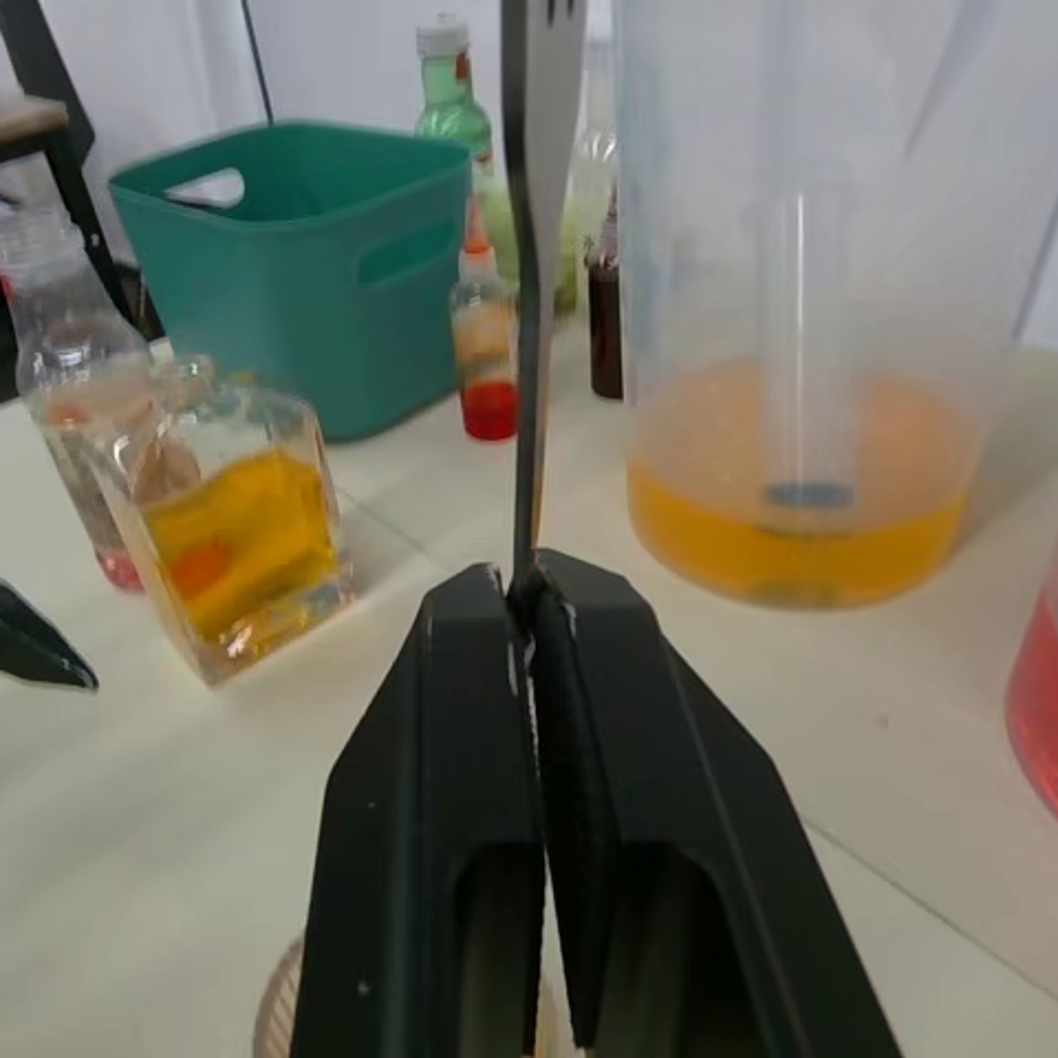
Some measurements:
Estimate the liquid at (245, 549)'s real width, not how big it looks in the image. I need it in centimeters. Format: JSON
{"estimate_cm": 8.0}
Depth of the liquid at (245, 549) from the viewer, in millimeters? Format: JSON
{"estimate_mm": 389}
